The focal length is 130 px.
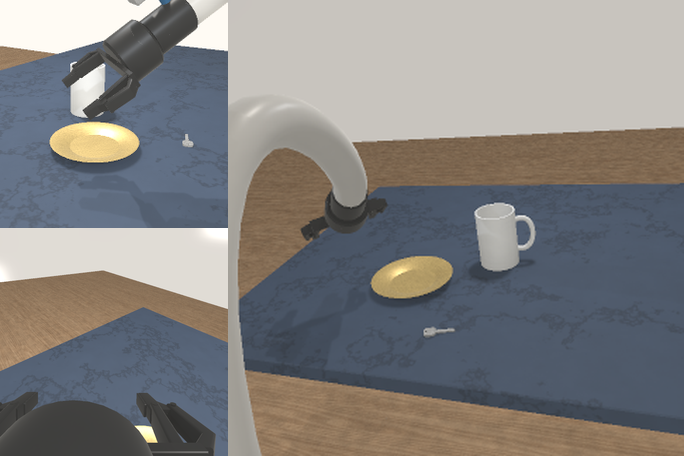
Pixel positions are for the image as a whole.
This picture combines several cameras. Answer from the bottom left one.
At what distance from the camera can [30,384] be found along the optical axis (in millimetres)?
274

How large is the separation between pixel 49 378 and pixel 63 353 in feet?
0.28

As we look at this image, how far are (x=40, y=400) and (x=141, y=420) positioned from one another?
198mm

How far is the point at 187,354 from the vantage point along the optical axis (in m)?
0.44

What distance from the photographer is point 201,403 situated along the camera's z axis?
0.31 m

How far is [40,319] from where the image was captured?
2.14m

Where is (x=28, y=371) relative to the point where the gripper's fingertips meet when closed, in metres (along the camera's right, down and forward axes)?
(-0.175, 0.012, 0.162)

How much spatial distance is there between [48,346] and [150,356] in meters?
1.60

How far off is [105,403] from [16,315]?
257.0cm

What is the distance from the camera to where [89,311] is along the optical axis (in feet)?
8.55

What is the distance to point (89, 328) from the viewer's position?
2.13m

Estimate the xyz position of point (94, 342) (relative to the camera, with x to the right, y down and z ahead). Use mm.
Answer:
(-62, 0, 417)

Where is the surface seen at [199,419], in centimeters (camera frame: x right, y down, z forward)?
(16.6, 15.1, 28.2)

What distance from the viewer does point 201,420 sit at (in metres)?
0.28

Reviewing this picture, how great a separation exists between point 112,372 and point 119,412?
0.10 meters

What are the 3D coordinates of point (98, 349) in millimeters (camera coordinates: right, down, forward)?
(-47, 23, 392)

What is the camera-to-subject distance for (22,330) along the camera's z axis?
1.85 m

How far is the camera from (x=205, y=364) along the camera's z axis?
41.5cm

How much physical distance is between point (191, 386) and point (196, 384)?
0.062 feet
